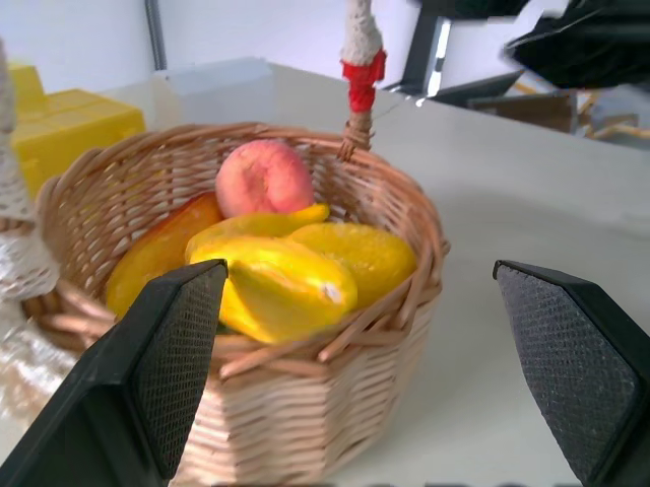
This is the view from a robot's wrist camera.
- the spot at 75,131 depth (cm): 33.6
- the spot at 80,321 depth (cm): 12.9
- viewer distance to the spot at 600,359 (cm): 6.4
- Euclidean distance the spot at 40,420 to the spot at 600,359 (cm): 8.4
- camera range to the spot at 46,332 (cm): 12.9
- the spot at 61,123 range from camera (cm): 34.1
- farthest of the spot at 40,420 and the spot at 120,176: spot at 120,176
